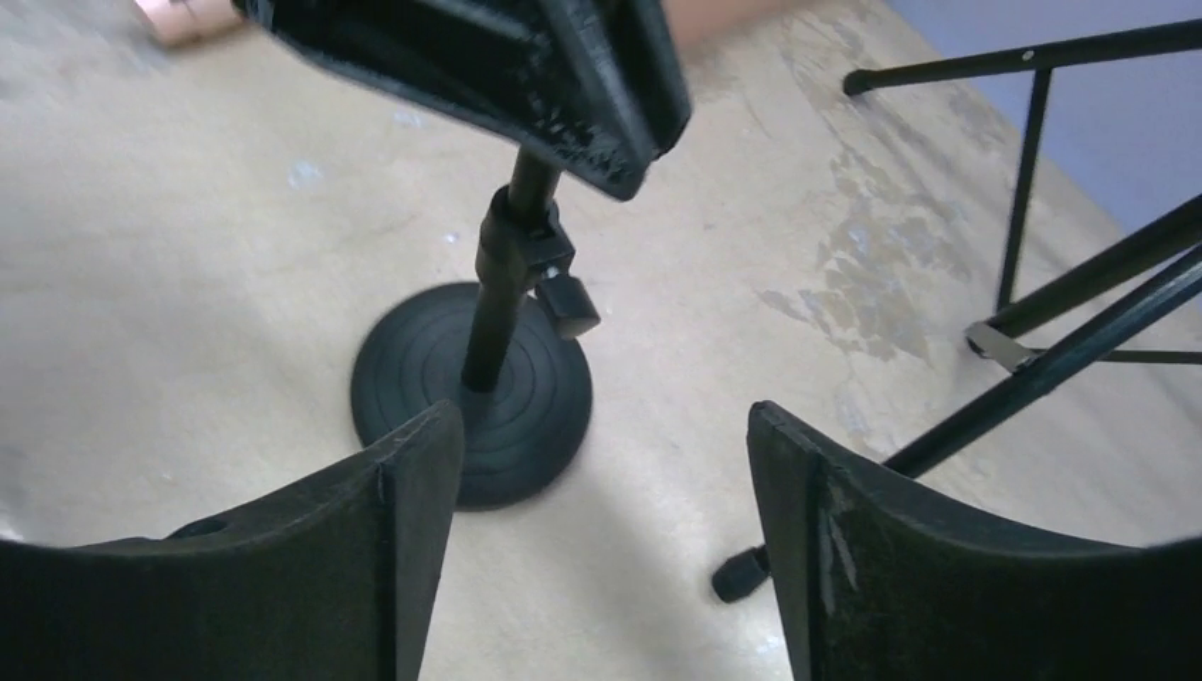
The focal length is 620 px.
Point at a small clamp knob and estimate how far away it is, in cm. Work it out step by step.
Pixel: (562, 294)
Opposite edges: (547, 269), (583, 332)
Apparent size = sqrt((583 - 547)^2 + (332 - 269)^2) = 73 px
True size: about 2.0 cm
Distance from the camera = focal length * true size / apparent size = 620 * 2.0 / 73 = 17.0 cm
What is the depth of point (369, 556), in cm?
9.3
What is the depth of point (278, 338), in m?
0.286
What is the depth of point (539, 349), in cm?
30.0
